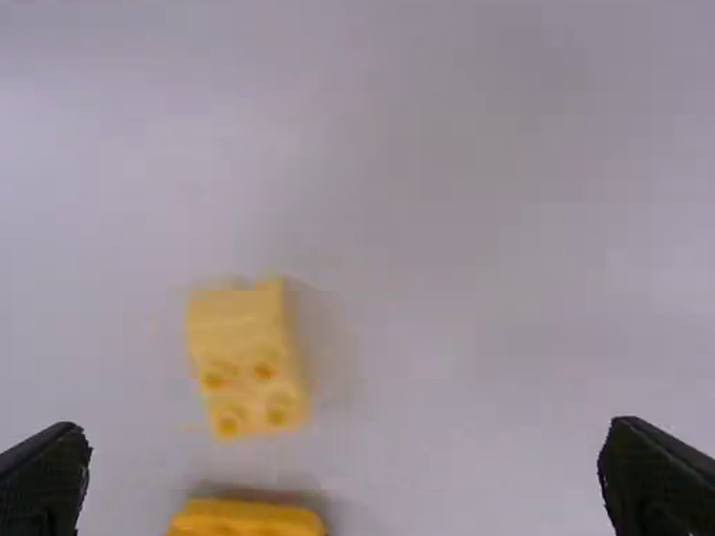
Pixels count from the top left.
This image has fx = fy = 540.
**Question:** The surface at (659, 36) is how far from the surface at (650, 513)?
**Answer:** 13.4 centimeters

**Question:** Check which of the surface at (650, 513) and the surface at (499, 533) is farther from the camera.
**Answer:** the surface at (499, 533)

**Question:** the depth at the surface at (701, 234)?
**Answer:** 17.0 centimeters

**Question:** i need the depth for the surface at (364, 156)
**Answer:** 16.7 centimeters

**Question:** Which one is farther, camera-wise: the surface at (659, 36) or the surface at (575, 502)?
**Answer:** the surface at (575, 502)

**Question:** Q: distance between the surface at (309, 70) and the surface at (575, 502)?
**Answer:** 17.4 centimeters

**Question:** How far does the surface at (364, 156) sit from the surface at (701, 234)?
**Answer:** 10.8 centimeters

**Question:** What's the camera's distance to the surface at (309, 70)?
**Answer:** 16.1 centimeters

